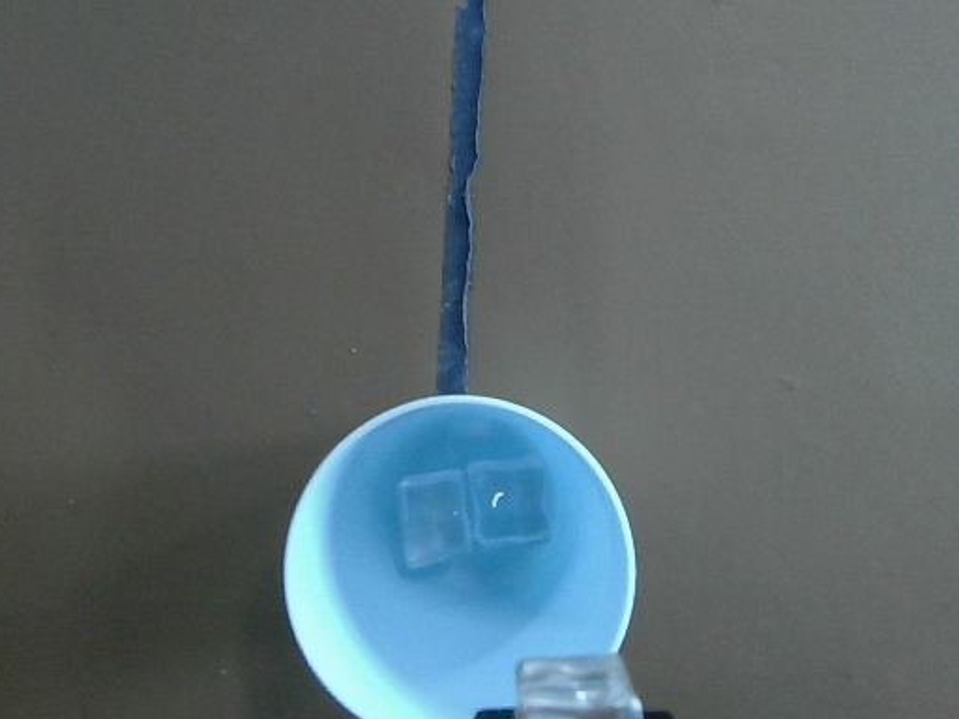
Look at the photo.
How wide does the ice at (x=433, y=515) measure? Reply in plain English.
Width-wise, the ice at (x=433, y=515) comes in at 1.9 centimetres.

